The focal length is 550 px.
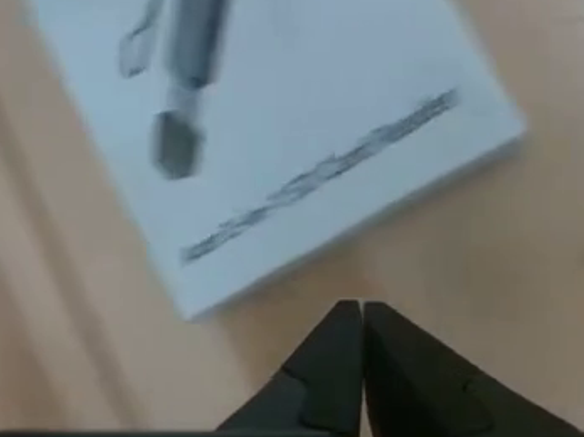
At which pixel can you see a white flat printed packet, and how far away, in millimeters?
(260, 89), 128 millimeters

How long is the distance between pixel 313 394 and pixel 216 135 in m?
0.081

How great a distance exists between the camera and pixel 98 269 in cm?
15.2

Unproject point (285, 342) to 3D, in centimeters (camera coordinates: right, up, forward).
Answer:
(-0.1, -3.0, 13.1)

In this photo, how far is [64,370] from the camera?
158 mm

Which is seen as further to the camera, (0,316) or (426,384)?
(0,316)

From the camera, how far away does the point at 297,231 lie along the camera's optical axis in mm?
125

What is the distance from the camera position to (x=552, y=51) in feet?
0.349

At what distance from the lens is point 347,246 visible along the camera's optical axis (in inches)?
4.90

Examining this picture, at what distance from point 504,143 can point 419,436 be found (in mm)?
64

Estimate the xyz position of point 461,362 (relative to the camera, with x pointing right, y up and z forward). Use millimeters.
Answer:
(24, -20, 76)

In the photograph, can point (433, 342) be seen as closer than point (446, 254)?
Yes

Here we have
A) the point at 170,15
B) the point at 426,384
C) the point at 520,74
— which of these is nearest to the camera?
the point at 426,384

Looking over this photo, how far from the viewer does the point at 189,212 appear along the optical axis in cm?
13.7

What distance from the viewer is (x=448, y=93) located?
0.365ft

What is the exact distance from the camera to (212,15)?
132mm

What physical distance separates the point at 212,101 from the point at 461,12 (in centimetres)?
6.0

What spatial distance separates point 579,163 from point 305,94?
0.059 metres
